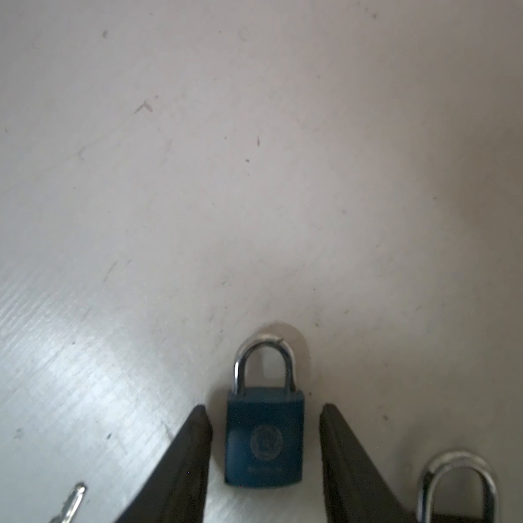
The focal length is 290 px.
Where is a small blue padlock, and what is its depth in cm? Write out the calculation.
Pixel: (265, 411)
Edge pixels: (227, 409), (303, 412)
Size in pixels = √((303 − 227)² + (412 − 409)²) = 76 px
Physical size ≈ 2.4 cm
Distance from the camera = focal length × physical size ÷ size in pixels = 290 × 2.4 ÷ 76 = 9.2 cm
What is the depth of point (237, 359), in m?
0.100
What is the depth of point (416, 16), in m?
0.107
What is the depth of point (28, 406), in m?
0.099
